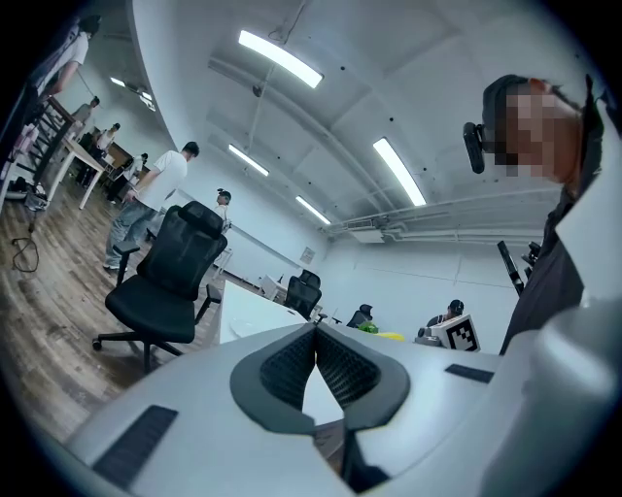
Pick the nearer of pixel (256, 166) and pixel (354, 322).
It looks like pixel (354, 322) is nearer.
Report the depth value at pixel (208, 132). [m]
I'd say 3.19 metres.
How far away from the viewer does pixel (426, 190) sit? [m]
Looks like 2.47 metres.
Which of these is closer to the viewer: pixel (409, 230) or pixel (347, 242)?
That's pixel (409, 230).
